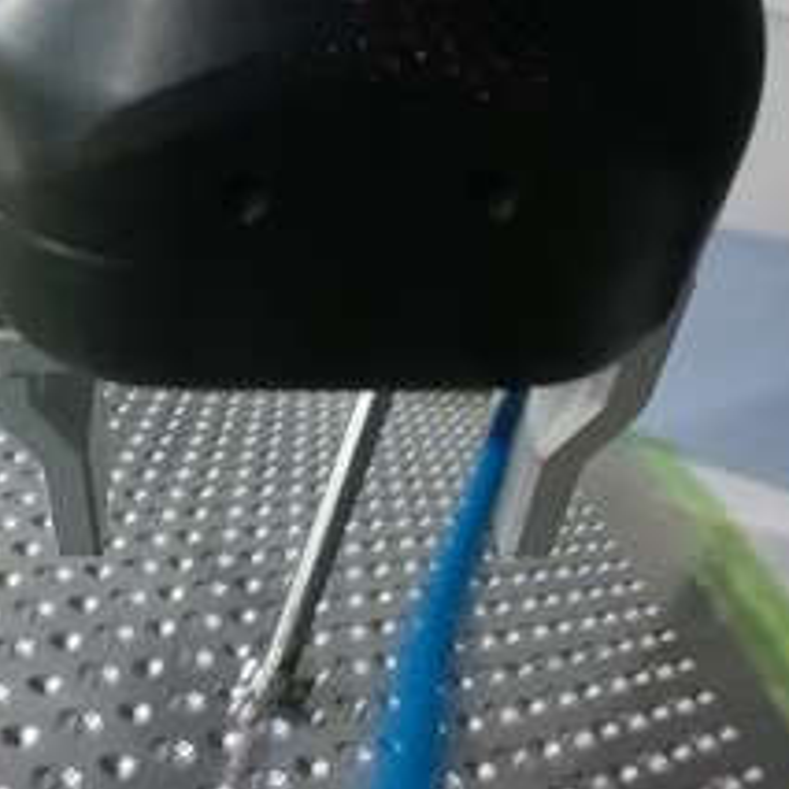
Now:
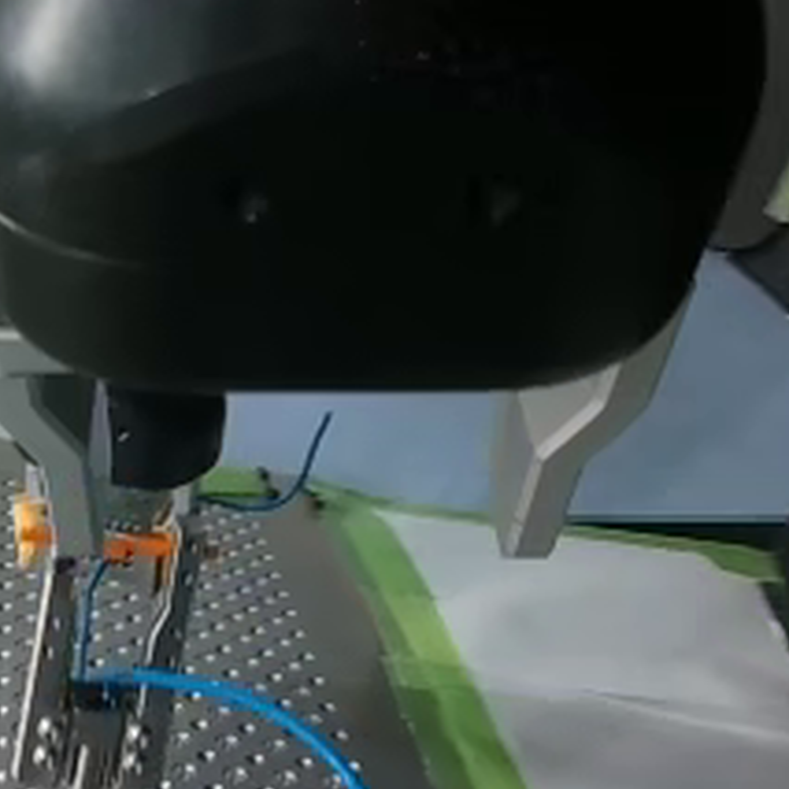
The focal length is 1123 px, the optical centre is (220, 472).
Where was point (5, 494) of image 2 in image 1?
hidden
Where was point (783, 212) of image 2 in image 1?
out of view
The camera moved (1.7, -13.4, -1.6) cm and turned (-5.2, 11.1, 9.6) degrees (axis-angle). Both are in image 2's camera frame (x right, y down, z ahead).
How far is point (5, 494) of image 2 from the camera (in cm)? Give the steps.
Same point in image 1: hidden, so can't triangulate
Estimated depth ≈ 62.6 cm
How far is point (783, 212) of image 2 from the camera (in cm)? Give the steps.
Same point in image 1: out of view, so can't triangulate
Estimated depth ≈ 109.4 cm
